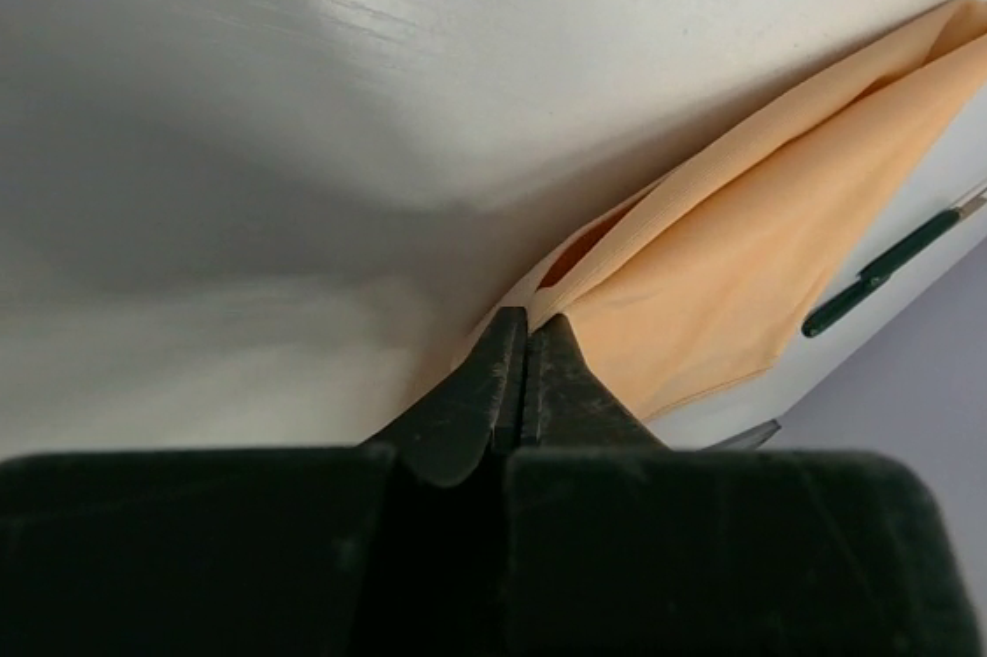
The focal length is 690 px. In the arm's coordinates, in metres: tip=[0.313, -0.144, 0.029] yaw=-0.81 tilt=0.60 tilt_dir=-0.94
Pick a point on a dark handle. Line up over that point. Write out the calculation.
Dark handle: pixel (845, 298)
Spot straight below the gripper: (484, 255)
Gap right in the picture ≈ 0.243 m
Gap up in the picture ≈ -0.256 m
Picture right, in the arm's axes = (cos(yaw), sin(yaw)) = (cos(-0.81), sin(-0.81)) = (0.689, -0.724)
Picture up, in the arm's axes = (-sin(yaw), cos(yaw)) = (0.724, 0.689)
Move = gap right * picture right + gap up * picture up = 0.243 * (0.689, -0.724) + (-0.256) * (0.724, 0.689) = (-0.018, -0.352) m
New position = tip + move = (0.313, -0.144) + (-0.018, -0.352) = (0.295, -0.496) m
Distance to move = sqrt((-0.018)^2 + (-0.352)^2) = 0.352 m
Lined up before moving (within 0.02 m)? 0.352 >= 0.02, so no
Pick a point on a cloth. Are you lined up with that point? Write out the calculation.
Cloth: pixel (686, 288)
Spot straight below the gripper: (484, 255)
Gap right in the picture ≈ 0.059 m
Gap up in the picture ≈ -0.052 m
Picture right, in the arm's axes = (cos(yaw), sin(yaw)) = (cos(-0.81), sin(-0.81)) = (0.689, -0.724)
Picture up, in the arm's axes = (-sin(yaw), cos(yaw)) = (0.724, 0.689)
Move = gap right * picture right + gap up * picture up = 0.059 * (0.689, -0.724) + (-0.052) * (0.724, 0.689) = (0.003, -0.079) m
New position = tip + move = (0.313, -0.144) + (0.003, -0.079) = (0.316, -0.223) m
Distance to move = sqrt(0.003^2 + (-0.079)^2) = 0.079 m
Lined up (within 0.02 m)? 0.079 >= 0.02, so no
